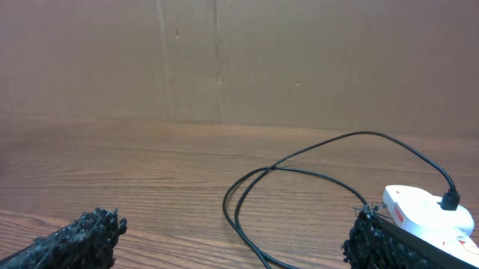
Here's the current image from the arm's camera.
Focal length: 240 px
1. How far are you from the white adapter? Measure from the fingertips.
27.8 cm.
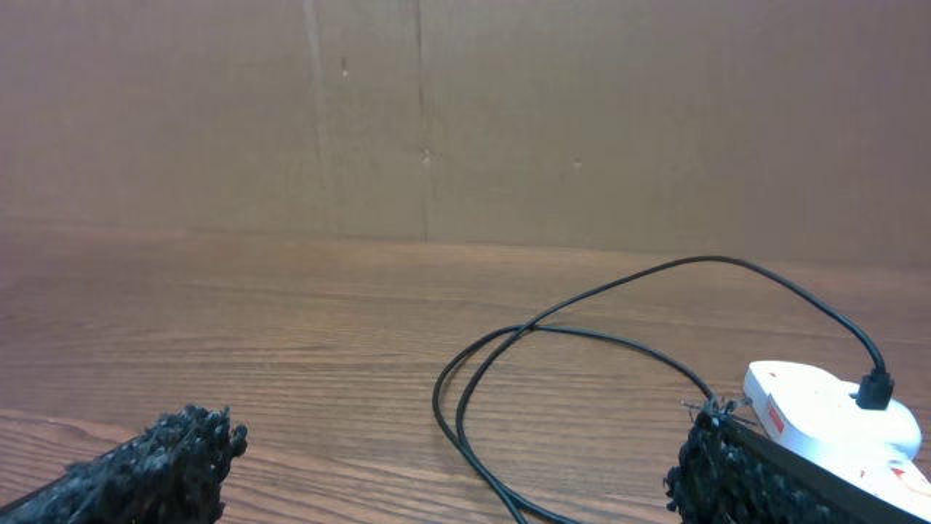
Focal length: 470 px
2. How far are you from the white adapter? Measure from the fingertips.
27.9 cm.
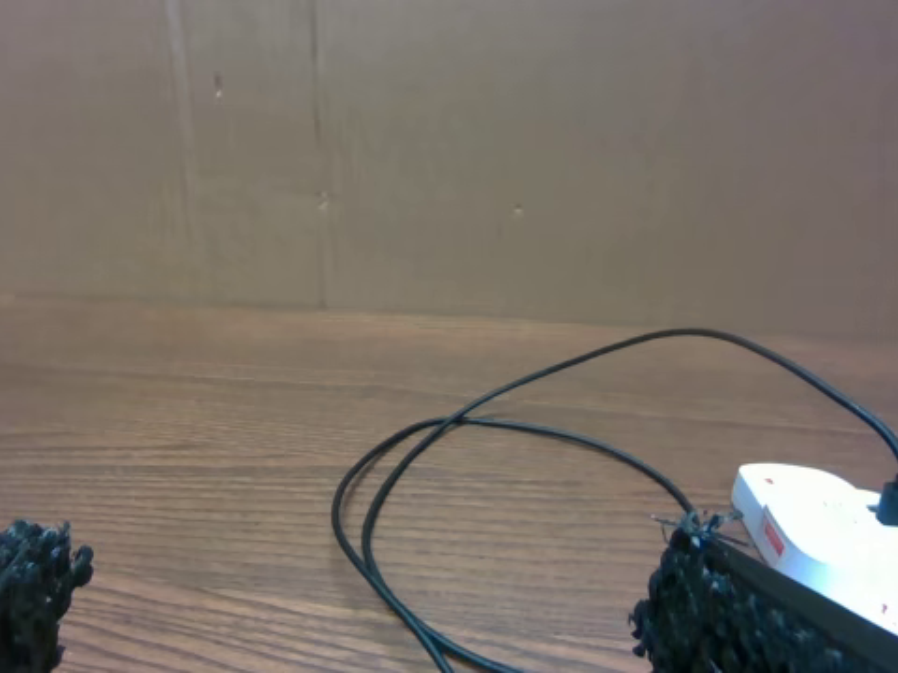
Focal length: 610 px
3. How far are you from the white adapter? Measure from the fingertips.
27.8 cm.
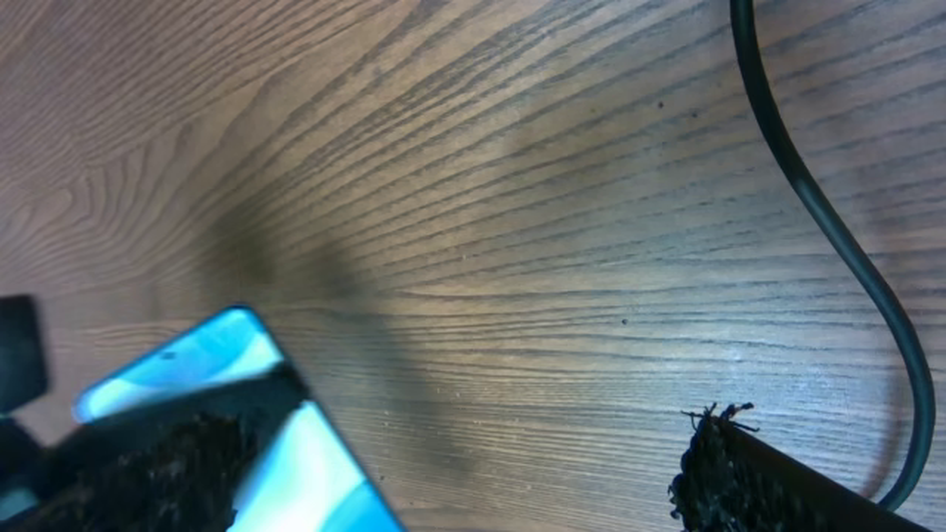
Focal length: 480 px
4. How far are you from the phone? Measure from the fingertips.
14.9 cm.
